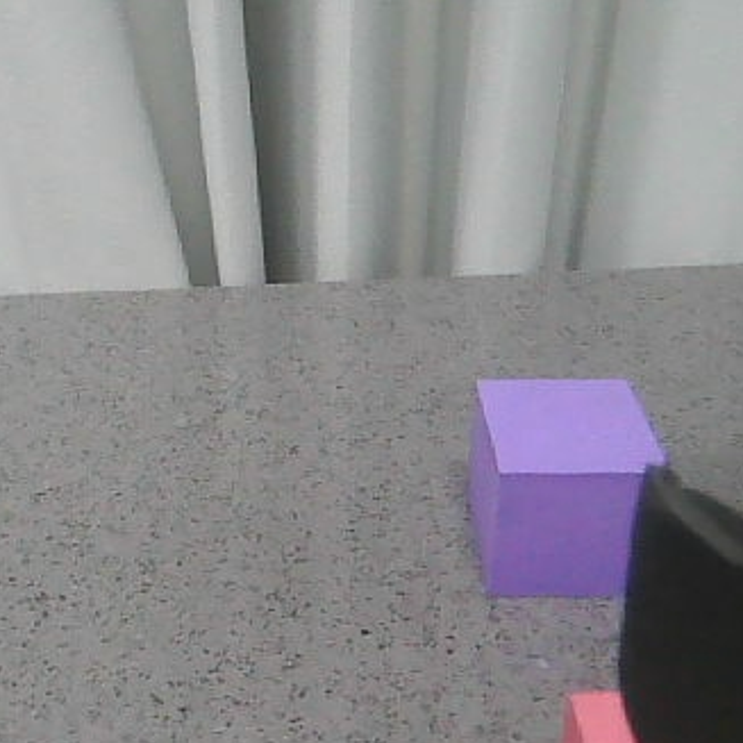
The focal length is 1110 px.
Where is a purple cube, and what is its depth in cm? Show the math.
Position in the image: (566, 448)
Opposite edges: (568, 380), (568, 594)
Size in the image = 594 − 380 = 214 px
True size ≈ 8.2 cm
Depth = focal length × true size ÷ size in the image = 1110 × 8.2 ÷ 214 = 42.5 cm
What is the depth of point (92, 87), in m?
0.59
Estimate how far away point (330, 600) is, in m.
0.43
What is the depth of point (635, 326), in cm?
59.9
